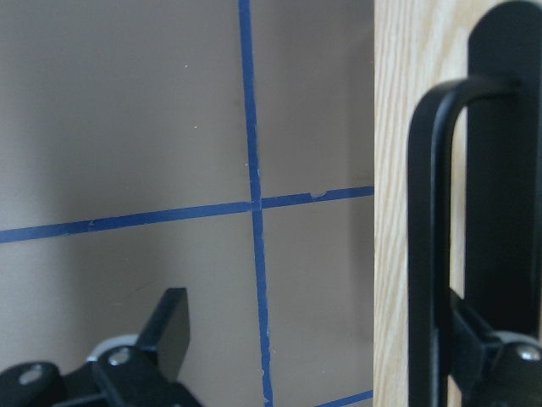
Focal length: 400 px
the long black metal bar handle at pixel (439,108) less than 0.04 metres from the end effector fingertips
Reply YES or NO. NO.
